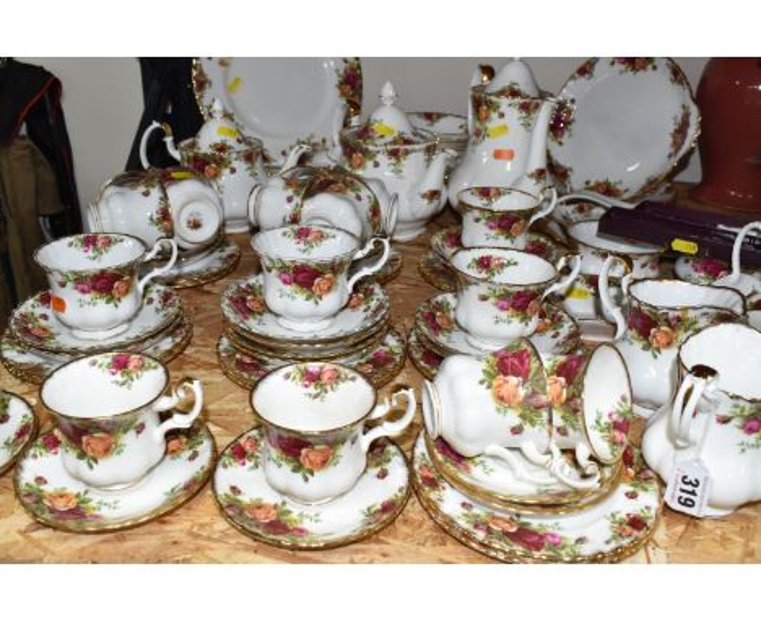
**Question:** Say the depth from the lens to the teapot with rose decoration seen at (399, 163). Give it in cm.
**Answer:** 119

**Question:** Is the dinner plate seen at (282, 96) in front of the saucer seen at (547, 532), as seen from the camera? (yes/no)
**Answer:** no

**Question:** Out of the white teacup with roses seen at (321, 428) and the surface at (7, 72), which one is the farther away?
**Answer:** surface at (7, 72)

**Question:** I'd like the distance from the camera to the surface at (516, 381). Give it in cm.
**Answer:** 84

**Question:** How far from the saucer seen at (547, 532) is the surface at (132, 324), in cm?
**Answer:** 41

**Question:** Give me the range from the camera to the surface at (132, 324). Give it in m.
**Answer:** 1.01

